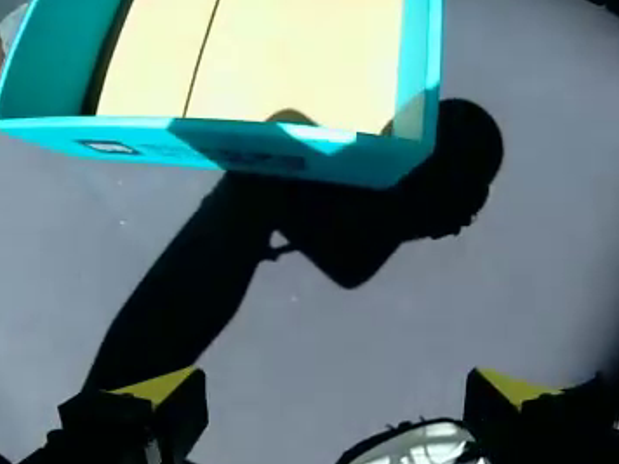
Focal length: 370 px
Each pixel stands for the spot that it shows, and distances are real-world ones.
Report the point-to-point distance between point (37, 265) and point (192, 11). Tell me briefly.
Answer: They're about 356 millimeters apart.
what is distance of point (273, 306) to the camera
Tell me briefly.
Answer: Point (273, 306) sits about 349 millimeters away.
At what distance from the camera does point (426, 101) appear? Tell me briefly.
Answer: About 207 millimeters.
How far from point (607, 119) is point (113, 167)? Tell me briefly.
Answer: That's roughly 592 millimeters.
